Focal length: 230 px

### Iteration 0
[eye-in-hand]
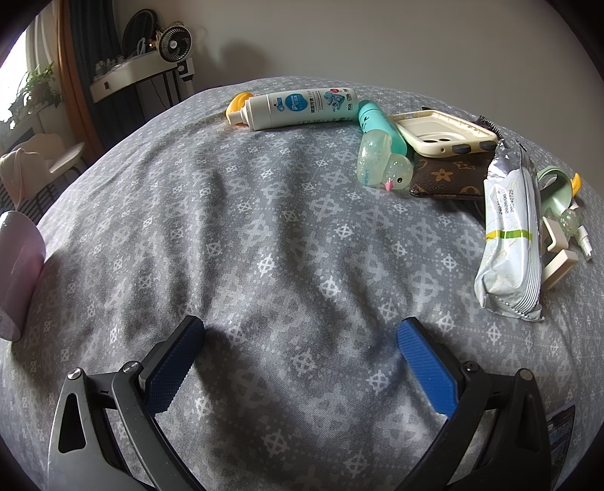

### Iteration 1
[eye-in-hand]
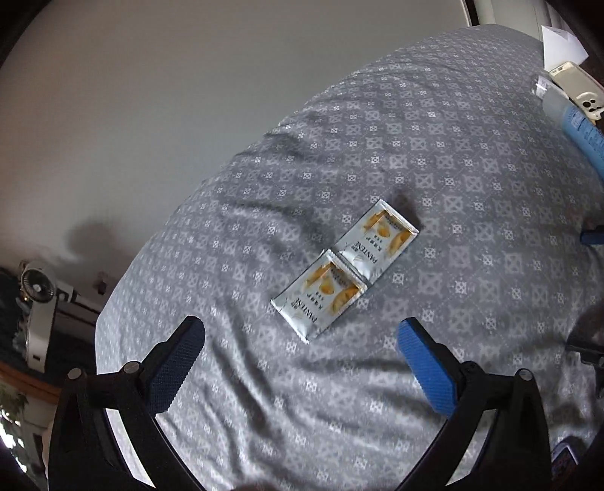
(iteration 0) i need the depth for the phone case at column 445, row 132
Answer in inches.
About 6.2 in
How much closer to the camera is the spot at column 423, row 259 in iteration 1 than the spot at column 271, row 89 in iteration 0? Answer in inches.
6.3 in
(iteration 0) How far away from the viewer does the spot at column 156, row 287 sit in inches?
About 4.0 in
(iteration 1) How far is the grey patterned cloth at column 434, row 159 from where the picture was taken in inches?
About 6.8 in
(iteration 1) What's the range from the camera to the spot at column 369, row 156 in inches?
About 8.1 in
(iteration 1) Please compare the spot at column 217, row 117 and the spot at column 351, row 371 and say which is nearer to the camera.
The spot at column 351, row 371
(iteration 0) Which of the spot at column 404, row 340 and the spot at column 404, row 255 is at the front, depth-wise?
The spot at column 404, row 340
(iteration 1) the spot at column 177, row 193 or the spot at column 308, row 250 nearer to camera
The spot at column 308, row 250
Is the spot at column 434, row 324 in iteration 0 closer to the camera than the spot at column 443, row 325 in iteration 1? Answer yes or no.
Yes
